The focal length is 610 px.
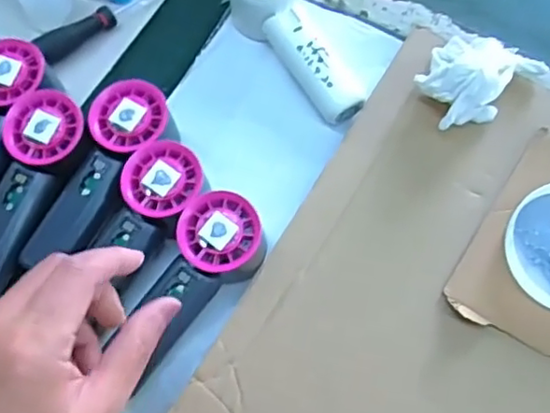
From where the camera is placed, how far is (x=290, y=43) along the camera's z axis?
1.664 ft

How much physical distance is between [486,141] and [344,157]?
0.118 m

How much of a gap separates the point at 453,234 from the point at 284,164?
0.144m

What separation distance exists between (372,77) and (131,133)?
204 millimetres

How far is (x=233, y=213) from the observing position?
42.7 centimetres

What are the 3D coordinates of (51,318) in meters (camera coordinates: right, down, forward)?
(-0.100, 0.051, 0.279)

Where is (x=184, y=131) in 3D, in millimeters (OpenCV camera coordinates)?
(-73, -60, 508)

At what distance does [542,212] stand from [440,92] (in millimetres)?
122

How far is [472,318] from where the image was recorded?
1.399 feet

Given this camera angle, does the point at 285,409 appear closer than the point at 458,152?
Yes

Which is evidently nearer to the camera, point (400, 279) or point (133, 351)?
point (133, 351)

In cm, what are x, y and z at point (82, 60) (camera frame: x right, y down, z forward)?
(-16.3, -12.3, 54.2)

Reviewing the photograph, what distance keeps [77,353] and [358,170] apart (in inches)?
9.99

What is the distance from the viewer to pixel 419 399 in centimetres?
42.0

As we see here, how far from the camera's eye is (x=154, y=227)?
44.3cm

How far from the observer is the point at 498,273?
44.2 centimetres

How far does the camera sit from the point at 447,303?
437 millimetres

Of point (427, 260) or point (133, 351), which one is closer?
point (133, 351)

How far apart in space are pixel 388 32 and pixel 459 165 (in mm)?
149

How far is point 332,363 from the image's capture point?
0.432 metres

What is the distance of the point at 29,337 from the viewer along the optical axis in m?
0.271

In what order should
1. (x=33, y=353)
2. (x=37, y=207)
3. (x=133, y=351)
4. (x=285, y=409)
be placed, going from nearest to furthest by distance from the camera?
(x=33, y=353) → (x=133, y=351) → (x=285, y=409) → (x=37, y=207)

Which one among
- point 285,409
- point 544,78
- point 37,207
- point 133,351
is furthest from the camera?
point 544,78
